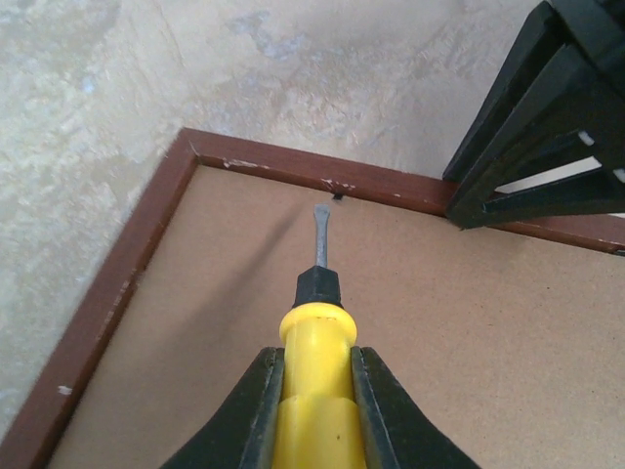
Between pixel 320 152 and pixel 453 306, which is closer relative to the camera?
pixel 453 306

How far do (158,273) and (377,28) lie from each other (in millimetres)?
212

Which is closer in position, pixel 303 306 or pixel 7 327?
pixel 303 306

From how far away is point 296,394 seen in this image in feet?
0.226

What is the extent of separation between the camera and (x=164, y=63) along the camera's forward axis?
0.799 ft

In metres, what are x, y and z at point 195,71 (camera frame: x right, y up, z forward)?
(-0.075, 0.104, 0.240)

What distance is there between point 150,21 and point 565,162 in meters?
0.273

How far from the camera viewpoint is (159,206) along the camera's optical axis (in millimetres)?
182

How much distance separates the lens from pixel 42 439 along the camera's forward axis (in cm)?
13.8

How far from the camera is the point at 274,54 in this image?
0.246 metres

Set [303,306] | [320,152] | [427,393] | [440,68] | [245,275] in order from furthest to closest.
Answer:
[440,68] → [320,152] → [245,275] → [427,393] → [303,306]

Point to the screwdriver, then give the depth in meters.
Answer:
[314,318], 0.094 meters

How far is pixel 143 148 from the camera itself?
0.211 meters

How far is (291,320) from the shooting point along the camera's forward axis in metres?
0.096

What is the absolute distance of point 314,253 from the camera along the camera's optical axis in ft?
0.568

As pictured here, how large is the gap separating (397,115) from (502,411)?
0.158 meters

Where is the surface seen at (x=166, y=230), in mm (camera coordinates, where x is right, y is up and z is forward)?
(-70, 3, 180)

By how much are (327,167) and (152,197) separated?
0.283ft
